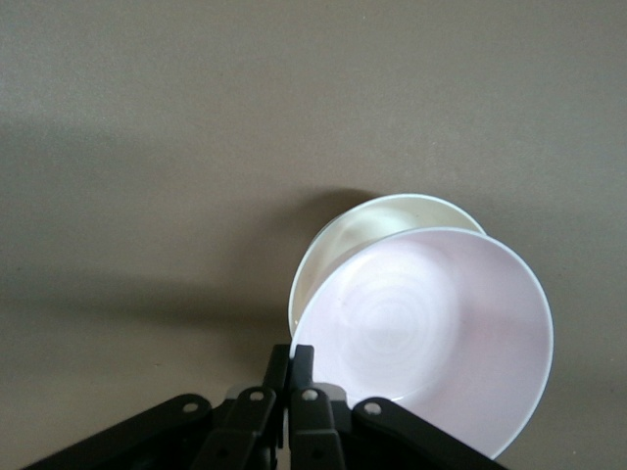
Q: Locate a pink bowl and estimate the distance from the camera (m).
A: <423, 338>, 0.213 m
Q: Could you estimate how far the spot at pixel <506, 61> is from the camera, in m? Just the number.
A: 0.224
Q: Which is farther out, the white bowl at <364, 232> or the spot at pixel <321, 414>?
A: white bowl at <364, 232>
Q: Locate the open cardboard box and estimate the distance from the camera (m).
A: Not found
